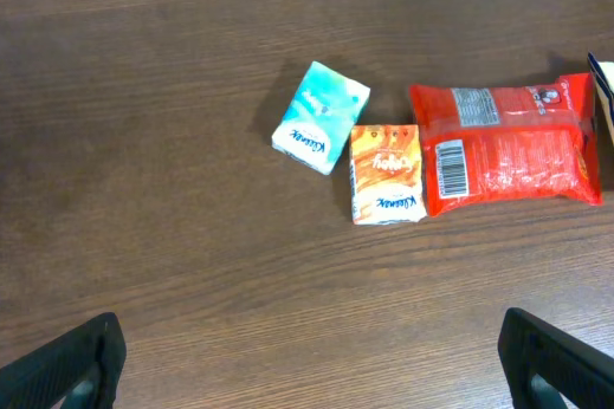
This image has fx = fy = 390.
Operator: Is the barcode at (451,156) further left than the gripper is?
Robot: No
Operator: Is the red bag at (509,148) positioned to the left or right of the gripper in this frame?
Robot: Right.
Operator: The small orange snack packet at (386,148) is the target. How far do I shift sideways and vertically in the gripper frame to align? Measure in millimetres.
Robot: Go 55 mm right and 24 mm down.
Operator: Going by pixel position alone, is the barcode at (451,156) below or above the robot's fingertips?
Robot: In the photo, the barcode at (451,156) is above the robot's fingertips.
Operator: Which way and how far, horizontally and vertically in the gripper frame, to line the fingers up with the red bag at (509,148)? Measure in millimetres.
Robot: You'd move 150 mm right and 24 mm down.
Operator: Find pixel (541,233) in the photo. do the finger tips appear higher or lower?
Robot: In the photo, the finger tips appear lower than pixel (541,233).
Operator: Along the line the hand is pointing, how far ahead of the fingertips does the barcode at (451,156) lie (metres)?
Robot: The barcode at (451,156) is 0.206 m ahead.
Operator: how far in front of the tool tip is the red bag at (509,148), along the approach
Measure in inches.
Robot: Around 8.3 in forward.
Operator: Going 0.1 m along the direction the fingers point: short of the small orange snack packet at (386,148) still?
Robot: Yes
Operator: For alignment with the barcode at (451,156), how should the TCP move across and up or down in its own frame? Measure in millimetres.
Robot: Move the gripper 105 mm right and 29 mm down.
